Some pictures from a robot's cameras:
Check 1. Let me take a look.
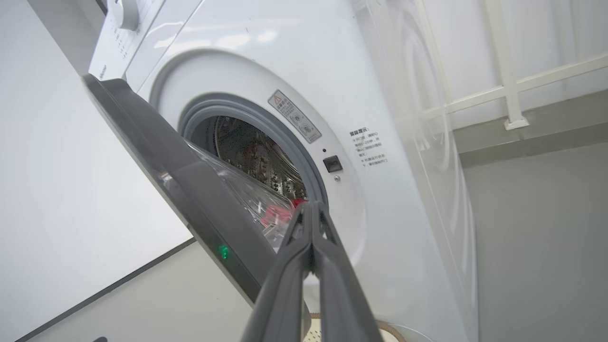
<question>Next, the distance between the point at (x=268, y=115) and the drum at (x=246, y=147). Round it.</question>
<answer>13 inches.</answer>
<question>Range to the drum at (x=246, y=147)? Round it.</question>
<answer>25 inches.</answer>
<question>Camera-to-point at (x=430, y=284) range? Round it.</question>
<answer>13 inches.</answer>
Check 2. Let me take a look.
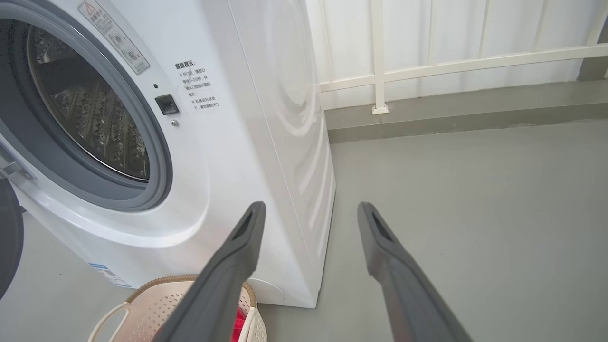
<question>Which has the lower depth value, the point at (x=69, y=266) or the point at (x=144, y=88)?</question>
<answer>The point at (x=144, y=88).</answer>
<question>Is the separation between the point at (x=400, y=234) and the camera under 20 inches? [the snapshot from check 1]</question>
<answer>Yes.</answer>
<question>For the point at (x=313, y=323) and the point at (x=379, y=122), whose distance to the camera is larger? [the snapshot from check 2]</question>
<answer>The point at (x=379, y=122).</answer>
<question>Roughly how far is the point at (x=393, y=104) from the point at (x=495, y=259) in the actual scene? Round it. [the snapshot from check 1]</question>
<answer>23 inches.</answer>
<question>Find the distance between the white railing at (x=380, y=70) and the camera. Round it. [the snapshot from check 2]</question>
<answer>37 inches.</answer>
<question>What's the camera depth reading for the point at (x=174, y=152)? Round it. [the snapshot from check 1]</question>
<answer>7 inches.</answer>
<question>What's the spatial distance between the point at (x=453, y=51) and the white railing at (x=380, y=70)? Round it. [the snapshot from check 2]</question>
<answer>12 inches.</answer>
